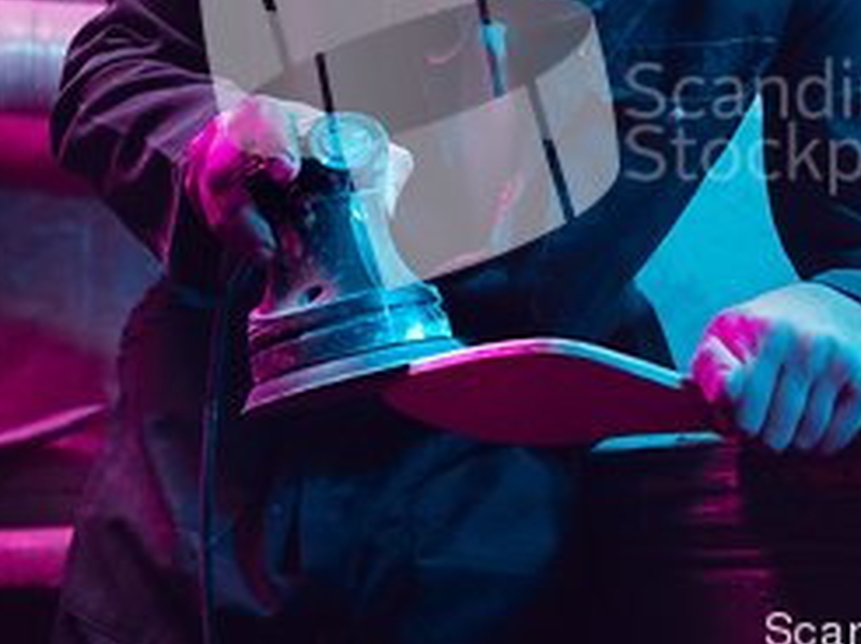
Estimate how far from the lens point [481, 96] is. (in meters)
Approx. 1.247 meters

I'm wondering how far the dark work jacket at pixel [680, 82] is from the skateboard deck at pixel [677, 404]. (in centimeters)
Approx. 34.9 centimeters

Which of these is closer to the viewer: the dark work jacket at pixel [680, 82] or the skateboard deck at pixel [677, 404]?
The skateboard deck

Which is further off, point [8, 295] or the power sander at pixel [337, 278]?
Point [8, 295]

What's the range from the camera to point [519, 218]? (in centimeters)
Approx. 123.3 centimeters

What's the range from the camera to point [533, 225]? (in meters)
Approx. 1.232 meters

